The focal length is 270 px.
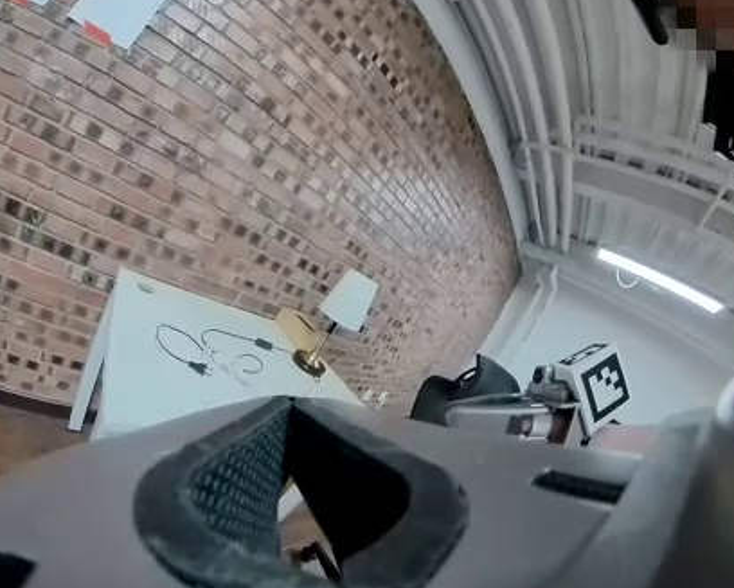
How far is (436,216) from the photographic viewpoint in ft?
5.495

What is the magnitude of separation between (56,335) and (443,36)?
2175 millimetres

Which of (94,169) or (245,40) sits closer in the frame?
(94,169)

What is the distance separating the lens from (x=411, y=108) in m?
1.168

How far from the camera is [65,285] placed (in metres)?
0.500

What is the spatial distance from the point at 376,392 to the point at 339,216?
5.184ft

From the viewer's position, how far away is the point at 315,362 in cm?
92.9

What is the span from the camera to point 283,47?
660mm

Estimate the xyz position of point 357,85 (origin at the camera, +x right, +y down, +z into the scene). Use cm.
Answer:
(0.6, -81.9, 91.5)

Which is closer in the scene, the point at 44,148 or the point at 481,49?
the point at 44,148

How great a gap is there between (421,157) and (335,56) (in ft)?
2.283

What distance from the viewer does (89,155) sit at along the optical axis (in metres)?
0.420

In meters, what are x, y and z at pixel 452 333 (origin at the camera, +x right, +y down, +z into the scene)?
(0.851, 0.393, 2.782)

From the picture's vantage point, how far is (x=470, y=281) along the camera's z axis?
2.509 metres

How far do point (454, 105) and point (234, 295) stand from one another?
1554 millimetres

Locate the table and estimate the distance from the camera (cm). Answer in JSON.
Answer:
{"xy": [184, 355], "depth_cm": 51.9}

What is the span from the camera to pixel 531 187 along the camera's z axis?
2179mm

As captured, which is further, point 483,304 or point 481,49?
point 483,304
